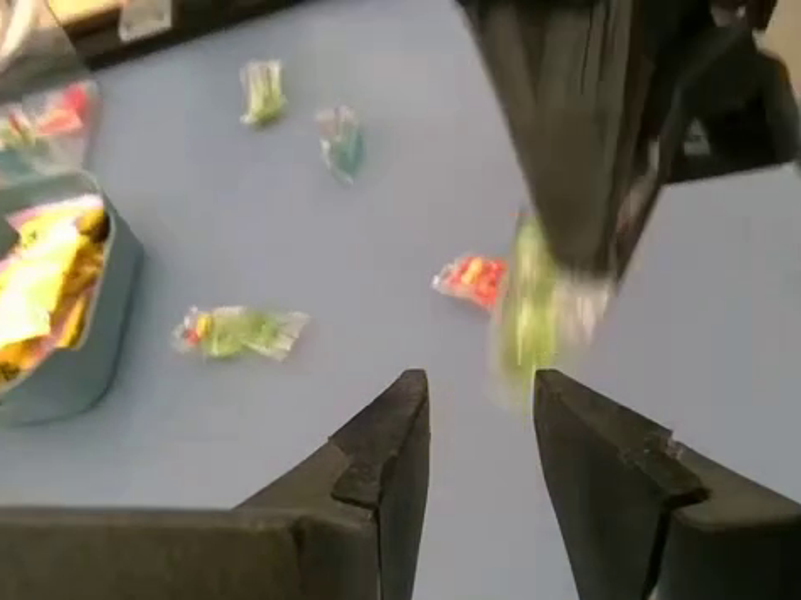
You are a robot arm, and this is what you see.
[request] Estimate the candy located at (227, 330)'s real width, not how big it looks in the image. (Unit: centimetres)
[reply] Roughly 2.8 centimetres.
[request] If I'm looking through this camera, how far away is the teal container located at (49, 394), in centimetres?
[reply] The teal container located at (49, 394) sits about 30.0 centimetres away.
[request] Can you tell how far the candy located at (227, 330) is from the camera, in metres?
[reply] 0.327 metres.
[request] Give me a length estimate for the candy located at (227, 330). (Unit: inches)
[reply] Estimated 3.0 inches.
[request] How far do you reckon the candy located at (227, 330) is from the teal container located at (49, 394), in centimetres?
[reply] My estimate is 9.9 centimetres.
